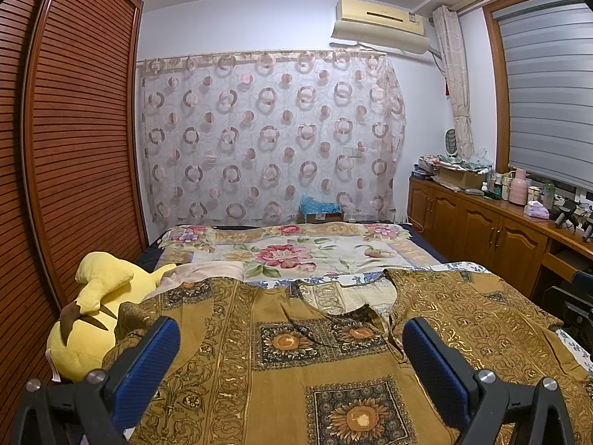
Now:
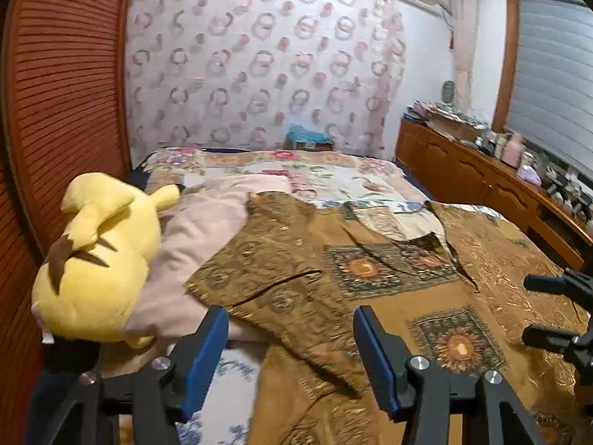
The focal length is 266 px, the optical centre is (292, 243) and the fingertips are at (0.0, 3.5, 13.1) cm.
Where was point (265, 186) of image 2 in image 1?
[218, 272]
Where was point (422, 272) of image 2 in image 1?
[347, 344]
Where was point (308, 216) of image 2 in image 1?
[253, 296]
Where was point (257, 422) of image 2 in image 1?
out of view
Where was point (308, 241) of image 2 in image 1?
[243, 319]
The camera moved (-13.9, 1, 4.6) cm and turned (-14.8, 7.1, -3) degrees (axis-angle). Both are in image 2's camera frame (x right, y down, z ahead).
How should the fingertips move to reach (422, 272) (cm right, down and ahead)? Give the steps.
Same point in image 1: (347, 344)
Lens distortion: too large to triangulate
Depth by eye ≈ 30.3 cm
Right of the camera ≈ 16.3 cm
Down from the camera ≈ 3.7 cm
From the fingertips = (right, down, depth) - fingertips = (16.3, 3.7, 30.3) - (0.0, 3.5, 13.1) = (16.3, 0.2, 17.2) cm
Would the fingertips close on that exact spot? no
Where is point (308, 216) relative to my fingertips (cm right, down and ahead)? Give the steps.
Same point in image 1: (253, 296)
Lens distortion: small
Corrected for the turn = (253, 296) rotated by (14.8, -7.1, 3) degrees = (218, 224)
Disparity in x = 218 - 308 = -90 px
Pixels from centre = 218 - 292 = -74 px
Depth = (focal length · move right - pixels from centre · move ahead) / disparity = (266 · (-13.9) - (-74) · 4.6) / (-90) = (-3697.4 - (-340.4)) / (-90) = -3357 / (-90) = 37.3 cm
Right of the camera = (x - centre x) · depth / focal length = (308 - 292) · 37.3 / 266 = 2.2 cm
Down from the camera = (y - centre y) · depth / focal length = (216 - 243) · 37.3 / 266 = -3.8 cm
From the fingertips = (right, down, depth) - fingertips = (2.2, -3.8, 37.3) - (0.0, 3.5, 13.1) = (2.2, -7.3, 24.2) cm
Would the fingertips close on that exact spot? no
